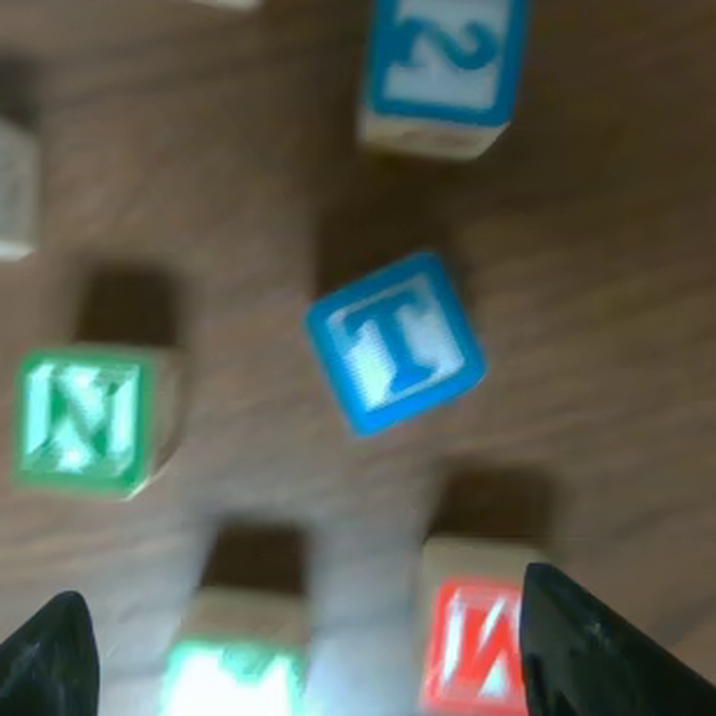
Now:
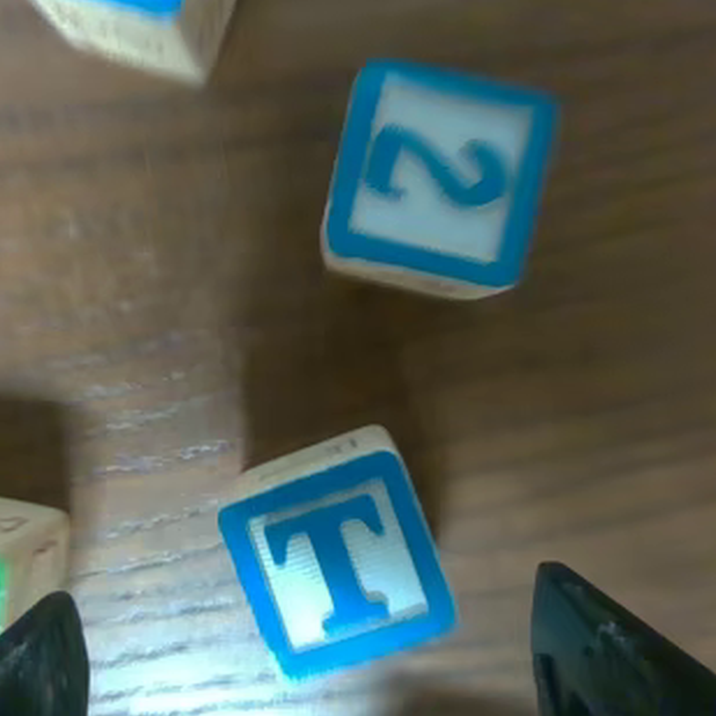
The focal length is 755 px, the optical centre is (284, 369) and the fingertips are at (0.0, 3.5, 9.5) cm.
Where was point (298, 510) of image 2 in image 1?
[367, 302]
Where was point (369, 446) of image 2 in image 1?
[415, 255]
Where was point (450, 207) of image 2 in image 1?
[456, 72]
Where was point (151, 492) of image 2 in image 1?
[243, 331]
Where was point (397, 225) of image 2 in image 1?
[418, 90]
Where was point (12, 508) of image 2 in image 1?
[141, 346]
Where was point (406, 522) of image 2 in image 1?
[445, 301]
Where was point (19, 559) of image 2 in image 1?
[159, 370]
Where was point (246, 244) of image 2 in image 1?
[298, 133]
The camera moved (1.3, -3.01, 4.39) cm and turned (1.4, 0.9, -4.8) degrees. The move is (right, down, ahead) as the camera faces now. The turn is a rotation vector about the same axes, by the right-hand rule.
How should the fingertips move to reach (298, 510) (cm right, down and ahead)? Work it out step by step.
In image 1: (367, 302)
Lens distortion: small
With the camera's turn undone = (367, 302) rotated by (-1.4, -0.9, 4.8) degrees = (359, 327)
Shift in y = 327 - 510 = -183 px
Pixels from centre = 327 - 369 = -42 px
Depth = (focal length * move down - pixels from centre * move ahead) / shift = (755 * (-3.01) - (-42) * 4.39) / (-183) = (-2272.55 - (-184.38)) / (-183) = -2088.17 / (-183) = 11.4 cm
Right of the camera = (x - centre x) * depth / focal length = (298 - 284) * 11.4 / 755 = 0.2 cm
Down from the camera = (y - centre y) * depth / focal length = (510 - 369) * 11.4 / 755 = 2.1 cm
From the fingertips = (right, down, depth) - fingertips = (0.2, 2.1, 11.4) - (0.0, 3.5, 9.5) = (0.2, -1.4, 1.9) cm
Between the fingers? no
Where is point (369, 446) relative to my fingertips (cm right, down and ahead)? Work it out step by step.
In image 1: (415, 255)
Lens distortion: small
With the camera's turn undone = (415, 255) rotated by (-1.4, -0.9, 4.8) degrees = (411, 285)
Shift in y = 285 - 446 = -161 px
Pixels from centre = 285 - 369 = -84 px
Depth = (focal length * move down - pixels from centre * move ahead) / shift = (755 * (-3.01) - (-84) * 4.39) / (-161) = (-2272.55 - (-368.76)) / (-161) = -1903.79 / (-161) = 11.8 cm
Right of the camera = (x - centre x) * depth / focal length = (369 - 284) * 11.8 / 755 = 1.3 cm
Down from the camera = (y - centre y) * depth / focal length = (446 - 369) * 11.8 / 755 = 1.2 cm
From the fingertips = (right, down, depth) - fingertips = (1.3, 1.2, 11.8) - (0.0, 3.5, 9.5) = (1.3, -2.3, 2.3) cm
Between the fingers? no
